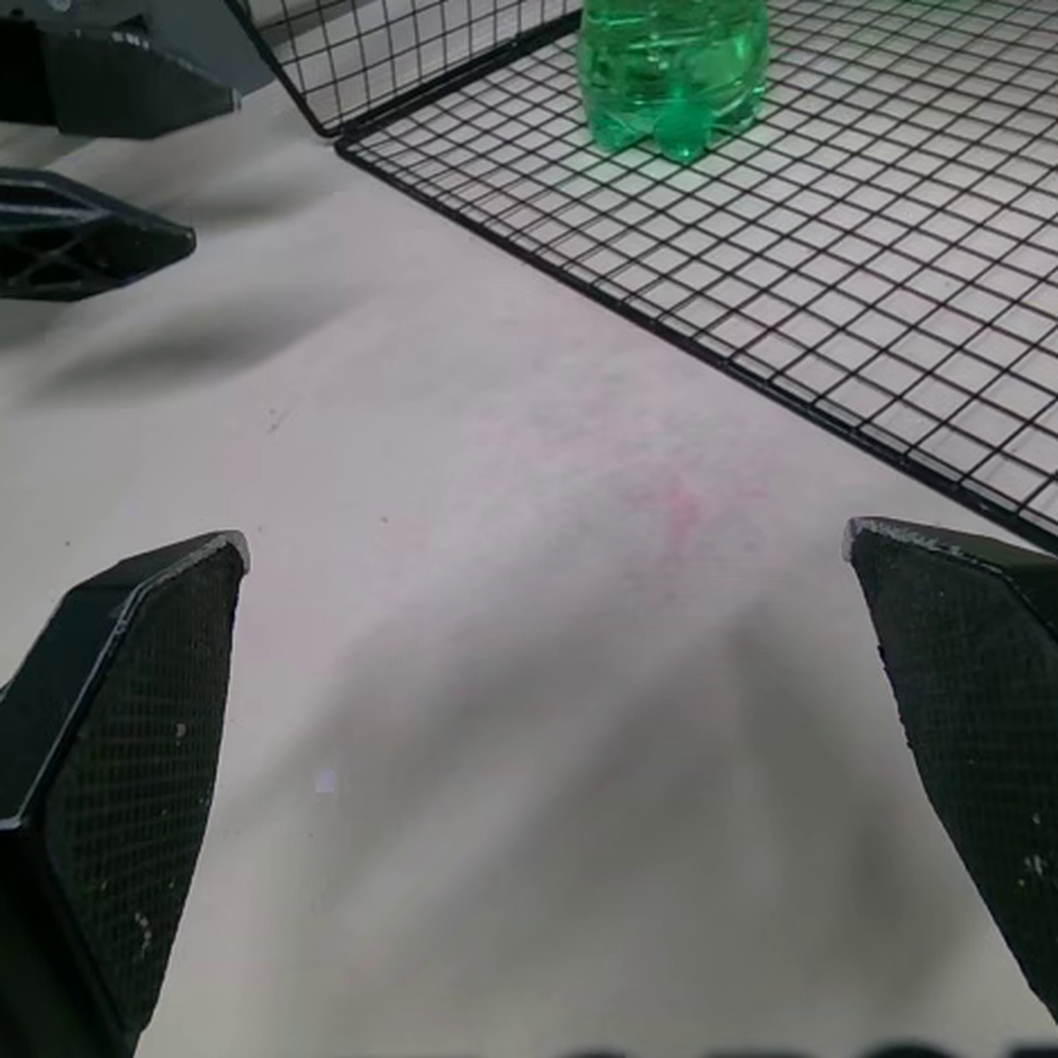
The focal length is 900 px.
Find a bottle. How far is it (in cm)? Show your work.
Position in the image: (671, 43)
Endpoints: (578, 69), (763, 69)
Span in the image = 763 - 578 = 185 px
Actual span ≈ 5.7 cm
Depth = focal length · actual span / span in the image = 900 · 5.7 / 185 = 27.7 cm
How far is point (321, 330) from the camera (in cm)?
25.3
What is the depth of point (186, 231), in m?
0.187
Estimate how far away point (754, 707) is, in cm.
15.8
